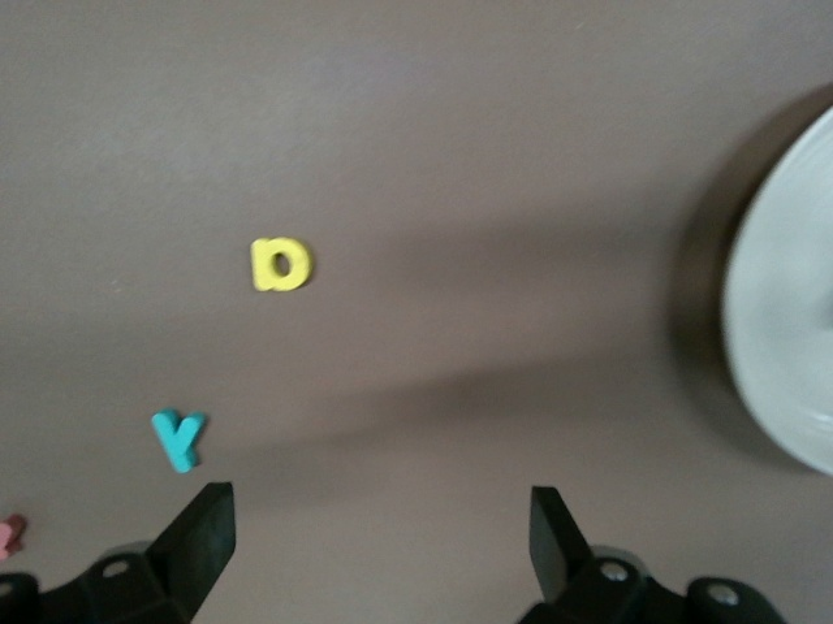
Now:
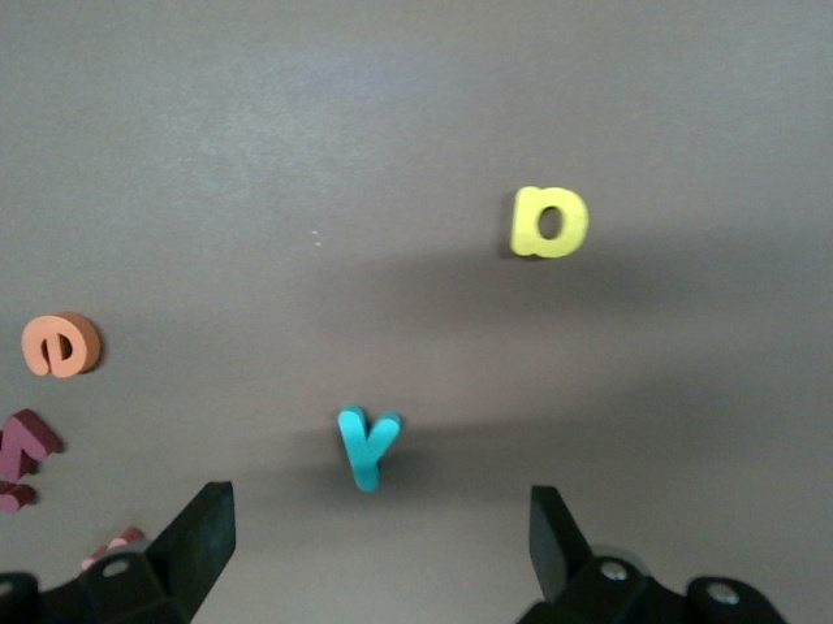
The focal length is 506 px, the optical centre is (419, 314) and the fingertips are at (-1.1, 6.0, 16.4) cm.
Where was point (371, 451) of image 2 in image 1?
[180, 443]
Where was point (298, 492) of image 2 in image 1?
[131, 476]
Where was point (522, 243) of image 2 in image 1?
[262, 281]
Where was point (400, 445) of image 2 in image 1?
[205, 436]
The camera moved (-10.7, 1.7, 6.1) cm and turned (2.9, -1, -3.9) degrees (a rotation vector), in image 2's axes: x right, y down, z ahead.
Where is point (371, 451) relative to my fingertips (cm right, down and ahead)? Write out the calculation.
In image 1: (180, 443)
Lens distortion: small
Without the rotation = (180, 443) rotated by (-2.9, 1, 3.9) degrees = (178, 453)
Parallax in x = 178 - 371 = -193 px
Pixels from centre = 178 - 419 = -241 px
Depth = (focal length * move right - pixels from centre * move ahead) / parallax = (506 * (-10.7) - (-241) * 6.1) / (-193) = (-5414.2 - (-1470.1)) / (-193) = -3944.1 / (-193) = 20.4 cm
Right of the camera = (x - centre x) * depth / focal length = (371 - 419) * 20.4 / 506 = -1.9 cm
Down from the camera = (y - centre y) * depth / focal length = (451 - 314) * 20.4 / 506 = 5.5 cm
Offset = (right, down, depth) - fingertips = (-1.9, 5.5, 20.4) - (-1.1, 6.0, 16.4) = (-0.8, -0.5, 4.0) cm
Between the fingers? no
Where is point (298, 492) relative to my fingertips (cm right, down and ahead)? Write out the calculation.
In image 1: (131, 476)
Lens distortion: small
Without the rotation = (131, 476) rotated by (-2.9, 1, 3.9) degrees = (127, 483)
Parallax in x = 127 - 298 = -171 px
Pixels from centre = 127 - 419 = -292 px
Depth = (focal length * move right - pixels from centre * move ahead) / parallax = (506 * (-10.7) - (-292) * 6.1) / (-171) = (-5414.2 - (-1781.2)) / (-171) = -3633 / (-171) = 21.2 cm
Right of the camera = (x - centre x) * depth / focal length = (298 - 419) * 21.2 / 506 = -5.1 cm
Down from the camera = (y - centre y) * depth / focal length = (492 - 314) * 21.2 / 506 = 7.5 cm
Offset = (right, down, depth) - fingertips = (-5.1, 7.5, 21.2) - (-1.1, 6.0, 16.4) = (-4.0, 1.5, 4.8) cm
Between the fingers? no
